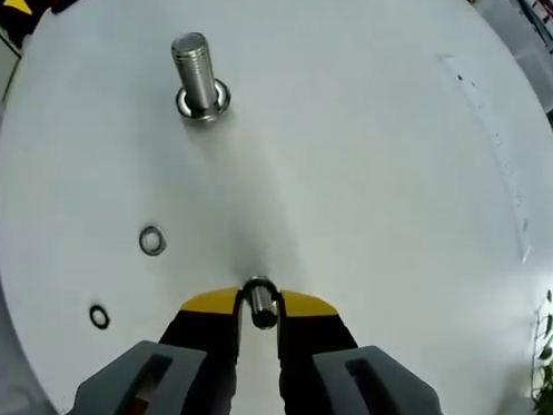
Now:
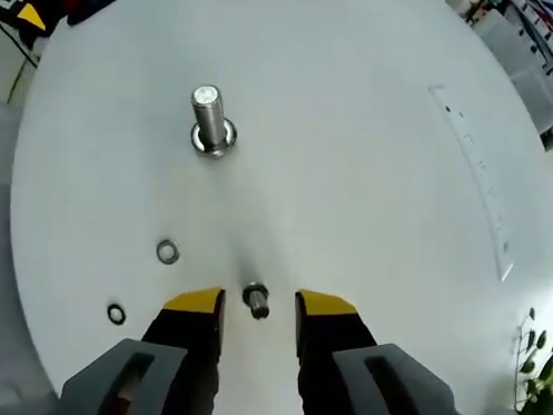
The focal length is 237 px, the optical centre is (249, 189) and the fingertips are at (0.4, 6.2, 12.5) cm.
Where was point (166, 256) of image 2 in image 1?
[150, 246]
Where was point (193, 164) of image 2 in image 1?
[179, 133]
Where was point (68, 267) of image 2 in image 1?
[49, 264]
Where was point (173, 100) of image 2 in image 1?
[160, 75]
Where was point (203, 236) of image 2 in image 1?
[191, 220]
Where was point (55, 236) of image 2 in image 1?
[35, 230]
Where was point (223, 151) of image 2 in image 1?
[214, 116]
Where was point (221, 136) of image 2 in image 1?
[212, 98]
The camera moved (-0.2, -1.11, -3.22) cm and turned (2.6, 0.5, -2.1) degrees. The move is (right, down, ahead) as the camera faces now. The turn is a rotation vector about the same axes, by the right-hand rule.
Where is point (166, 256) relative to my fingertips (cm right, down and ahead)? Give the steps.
Match in image 1: (150, 246)
Lens distortion: small
Corrected for the turn = (150, 246) rotated by (-2.6, -0.5, 2.1) degrees = (144, 254)
Shift in x = 144 − 166 = -22 px
Pixels from centre = 144 − 249 = -105 px
Depth = (focal length × move right − pixels from centre × move ahead) / shift = (237 × (-0.2) − (-105) × (-3.22)) / (-22) = (-47.4 − 338.1) / (-22) = -385.5 / (-22) = 17.5 cm
Right of the camera ≈ -6.6 cm
Down from the camera ≈ 5.3 cm
Offset = (right, down, depth) − fingertips = (-6.6, 5.3, 17.5) − (0.4, 6.2, 12.5) = (-7.0, -0.9, 5.0) cm
If I closed now, would that point be between the fingertips? no
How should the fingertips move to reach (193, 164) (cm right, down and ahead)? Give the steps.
Match in image 1: (179, 133)
Lens distortion: too large to triangulate
Estimated depth ≈ 19.3 cm
Right of the camera ≈ -4.7 cm
Down from the camera ≈ -2.2 cm
Offset = (right, down, depth) − fingertips = (-4.7, -2.2, 19.3) − (0.4, 6.2, 12.5) = (-5.1, -8.4, 6.8) cm
If I closed now, would that point be between the fingertips? no
